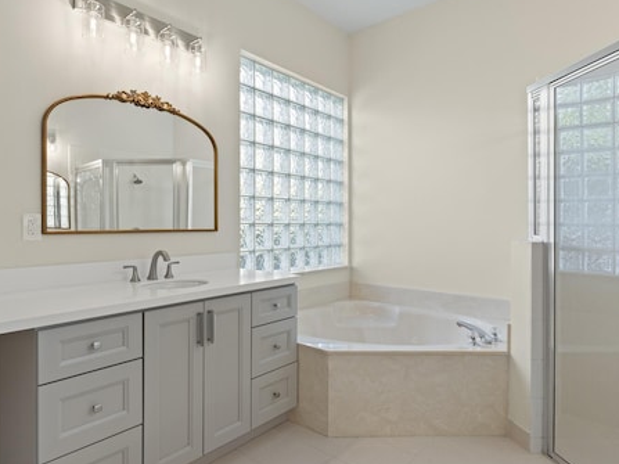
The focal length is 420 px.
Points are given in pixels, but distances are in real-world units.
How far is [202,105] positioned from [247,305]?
1207mm

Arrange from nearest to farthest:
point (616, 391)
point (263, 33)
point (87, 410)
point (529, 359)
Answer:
1. point (87, 410)
2. point (616, 391)
3. point (529, 359)
4. point (263, 33)

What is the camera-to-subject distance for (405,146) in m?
3.34

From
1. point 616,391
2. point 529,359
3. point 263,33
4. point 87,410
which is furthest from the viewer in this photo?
point 263,33

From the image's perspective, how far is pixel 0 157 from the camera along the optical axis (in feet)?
5.09

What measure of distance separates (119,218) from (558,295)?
2128 millimetres

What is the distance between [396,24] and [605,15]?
133cm

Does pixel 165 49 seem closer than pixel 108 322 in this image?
No

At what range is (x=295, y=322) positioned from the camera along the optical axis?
7.48ft

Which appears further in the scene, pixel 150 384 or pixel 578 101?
pixel 578 101

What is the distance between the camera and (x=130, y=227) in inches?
79.6

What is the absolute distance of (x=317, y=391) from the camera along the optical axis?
227 cm

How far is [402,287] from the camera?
335 cm

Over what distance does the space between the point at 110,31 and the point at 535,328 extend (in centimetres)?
252

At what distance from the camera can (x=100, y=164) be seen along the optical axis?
1.91m

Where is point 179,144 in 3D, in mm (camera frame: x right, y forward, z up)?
(-721, 2268, 481)

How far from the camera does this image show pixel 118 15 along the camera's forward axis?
6.34ft

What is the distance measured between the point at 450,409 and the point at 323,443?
702 millimetres

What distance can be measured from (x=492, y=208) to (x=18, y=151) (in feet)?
8.99

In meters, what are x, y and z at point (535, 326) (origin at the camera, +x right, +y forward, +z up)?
(1.09, 2.22, -0.46)

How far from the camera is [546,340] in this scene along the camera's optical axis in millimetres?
2222

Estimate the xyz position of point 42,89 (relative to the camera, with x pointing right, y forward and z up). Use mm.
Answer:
(-1138, 1683, 608)

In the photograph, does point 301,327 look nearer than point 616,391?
No
